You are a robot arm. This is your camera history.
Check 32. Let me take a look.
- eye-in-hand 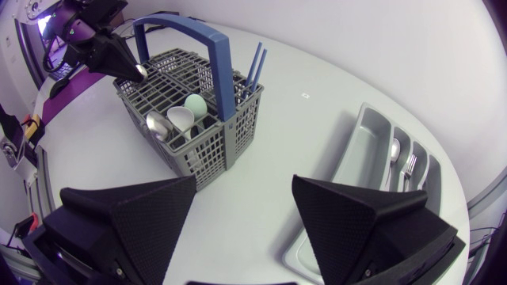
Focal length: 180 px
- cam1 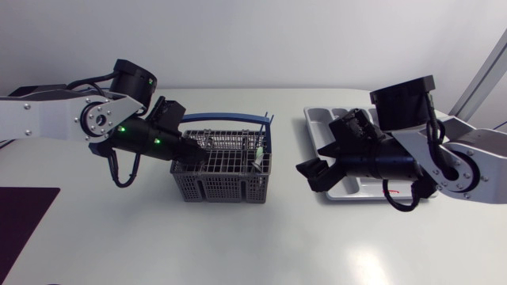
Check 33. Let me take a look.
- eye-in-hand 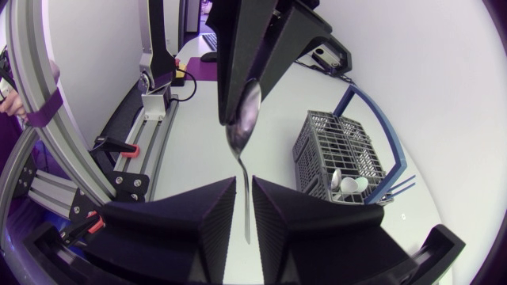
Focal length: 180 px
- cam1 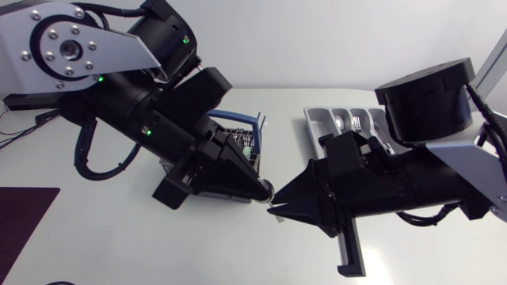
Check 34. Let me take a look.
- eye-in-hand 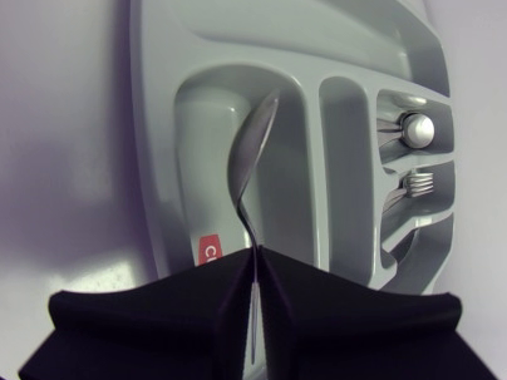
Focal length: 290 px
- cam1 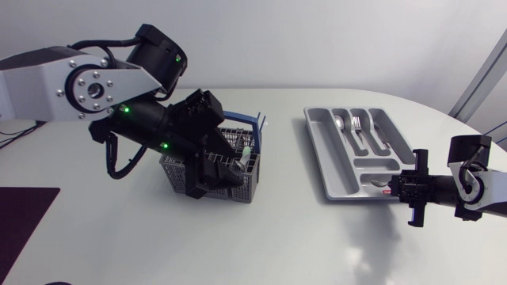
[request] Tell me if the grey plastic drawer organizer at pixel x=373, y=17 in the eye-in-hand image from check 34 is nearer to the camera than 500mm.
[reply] Yep
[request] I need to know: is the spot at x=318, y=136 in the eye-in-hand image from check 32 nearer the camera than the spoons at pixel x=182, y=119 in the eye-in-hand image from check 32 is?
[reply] Nope
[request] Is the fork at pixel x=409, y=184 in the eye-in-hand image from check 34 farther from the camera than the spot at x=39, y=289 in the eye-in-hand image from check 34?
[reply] Yep
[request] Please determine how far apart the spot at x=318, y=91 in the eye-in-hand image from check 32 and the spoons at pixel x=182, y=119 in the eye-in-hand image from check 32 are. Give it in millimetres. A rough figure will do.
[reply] 376
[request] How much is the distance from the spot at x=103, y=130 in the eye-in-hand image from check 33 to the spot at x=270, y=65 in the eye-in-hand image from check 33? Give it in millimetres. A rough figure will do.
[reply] 1885
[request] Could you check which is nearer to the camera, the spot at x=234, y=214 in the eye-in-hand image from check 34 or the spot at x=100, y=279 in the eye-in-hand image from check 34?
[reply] spot at x=100, y=279 in the eye-in-hand image from check 34
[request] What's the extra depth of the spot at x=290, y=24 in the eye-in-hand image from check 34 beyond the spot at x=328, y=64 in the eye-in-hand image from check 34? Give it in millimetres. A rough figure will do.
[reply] 40
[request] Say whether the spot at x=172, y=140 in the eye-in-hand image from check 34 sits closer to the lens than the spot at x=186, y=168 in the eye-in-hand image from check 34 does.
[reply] Yep
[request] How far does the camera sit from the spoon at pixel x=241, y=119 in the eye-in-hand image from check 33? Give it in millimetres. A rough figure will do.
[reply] 79
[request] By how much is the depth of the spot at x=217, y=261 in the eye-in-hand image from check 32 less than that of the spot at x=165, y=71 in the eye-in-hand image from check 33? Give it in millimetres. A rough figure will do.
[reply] 168
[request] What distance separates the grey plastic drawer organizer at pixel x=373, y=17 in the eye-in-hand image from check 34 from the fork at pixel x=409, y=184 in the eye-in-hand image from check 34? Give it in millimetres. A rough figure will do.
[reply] 182
